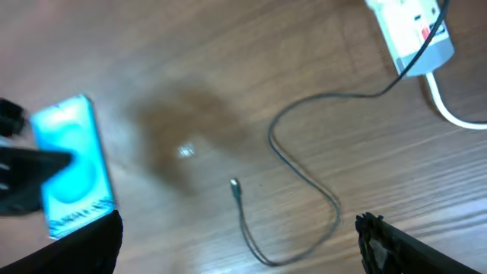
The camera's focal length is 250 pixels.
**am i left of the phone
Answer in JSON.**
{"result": false}

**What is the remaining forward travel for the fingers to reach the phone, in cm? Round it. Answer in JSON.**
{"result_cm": 12}

